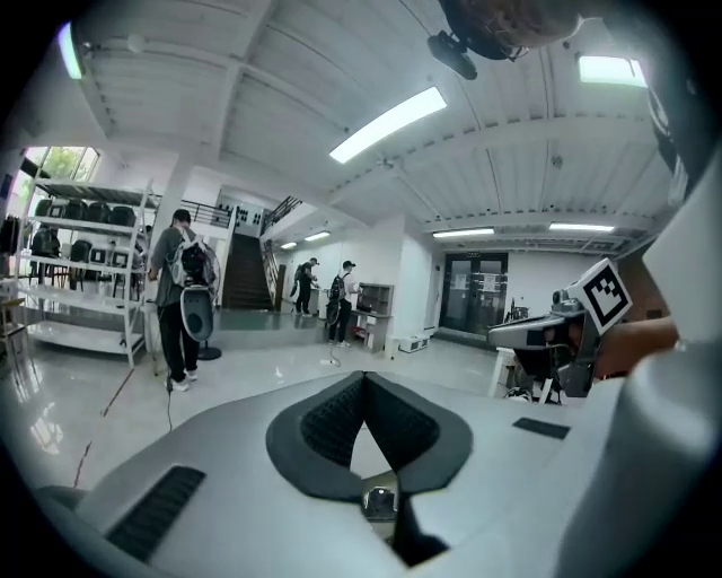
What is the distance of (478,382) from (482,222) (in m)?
2.854

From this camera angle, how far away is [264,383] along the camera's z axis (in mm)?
1555

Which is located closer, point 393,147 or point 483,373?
point 393,147

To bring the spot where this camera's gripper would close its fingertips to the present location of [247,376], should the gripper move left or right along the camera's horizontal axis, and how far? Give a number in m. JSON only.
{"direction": "left", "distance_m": 1.295}

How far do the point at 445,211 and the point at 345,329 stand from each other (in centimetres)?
305.8

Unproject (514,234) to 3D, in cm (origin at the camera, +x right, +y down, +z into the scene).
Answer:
(345.7, -118.3, 297.7)

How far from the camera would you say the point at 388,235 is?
3.513m

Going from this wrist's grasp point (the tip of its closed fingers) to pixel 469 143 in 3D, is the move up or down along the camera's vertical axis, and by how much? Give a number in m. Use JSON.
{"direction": "up", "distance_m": 1.504}

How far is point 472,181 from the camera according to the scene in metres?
1.984

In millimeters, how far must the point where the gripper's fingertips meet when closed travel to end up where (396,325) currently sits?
3330

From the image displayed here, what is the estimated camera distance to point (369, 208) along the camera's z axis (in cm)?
333.9

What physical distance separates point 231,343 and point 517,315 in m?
4.387

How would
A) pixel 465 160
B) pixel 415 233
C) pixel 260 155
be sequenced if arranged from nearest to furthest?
pixel 465 160 < pixel 260 155 < pixel 415 233

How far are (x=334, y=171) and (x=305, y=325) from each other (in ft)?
9.181

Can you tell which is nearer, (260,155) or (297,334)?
(260,155)

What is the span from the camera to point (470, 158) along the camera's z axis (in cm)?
158.8

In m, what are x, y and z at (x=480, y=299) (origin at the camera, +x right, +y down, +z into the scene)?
(3.386, 0.373, 4.289)

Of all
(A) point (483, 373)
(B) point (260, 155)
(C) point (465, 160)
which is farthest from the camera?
(A) point (483, 373)

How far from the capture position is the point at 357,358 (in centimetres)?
267.3

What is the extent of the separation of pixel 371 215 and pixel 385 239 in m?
0.667

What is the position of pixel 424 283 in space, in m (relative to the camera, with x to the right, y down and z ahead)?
(1.538, -0.068, 3.990)

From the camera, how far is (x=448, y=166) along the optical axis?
1.834 m

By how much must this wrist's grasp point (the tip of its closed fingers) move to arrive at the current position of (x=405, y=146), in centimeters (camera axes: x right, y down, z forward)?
(51.7, -172.7, 154.4)

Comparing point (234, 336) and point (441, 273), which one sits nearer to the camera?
point (234, 336)

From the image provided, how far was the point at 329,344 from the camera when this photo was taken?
3.123 meters

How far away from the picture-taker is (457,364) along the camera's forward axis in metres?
2.721

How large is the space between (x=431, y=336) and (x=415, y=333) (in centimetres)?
107.4
